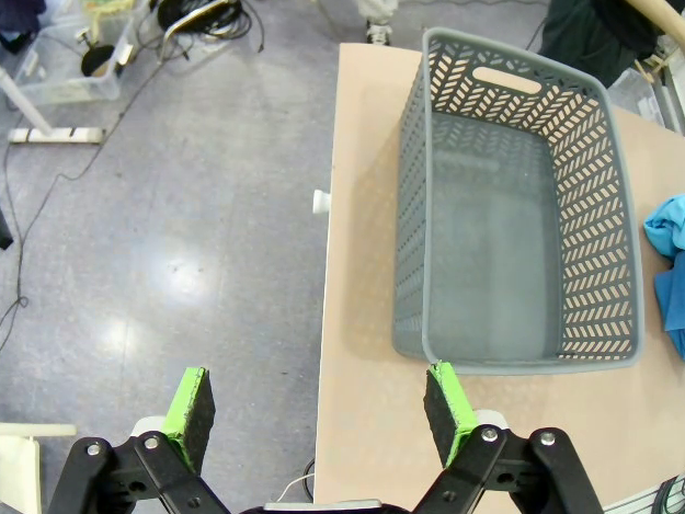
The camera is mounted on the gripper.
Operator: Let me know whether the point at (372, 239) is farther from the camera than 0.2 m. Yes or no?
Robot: yes
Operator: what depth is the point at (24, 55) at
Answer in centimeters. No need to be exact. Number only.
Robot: 135
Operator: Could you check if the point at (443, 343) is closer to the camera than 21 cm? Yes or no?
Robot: no
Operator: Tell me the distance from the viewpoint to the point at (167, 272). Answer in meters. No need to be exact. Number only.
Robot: 1.21
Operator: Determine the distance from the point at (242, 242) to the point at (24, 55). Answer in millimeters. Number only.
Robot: 1615
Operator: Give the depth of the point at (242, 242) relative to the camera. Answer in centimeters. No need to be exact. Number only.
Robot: 126
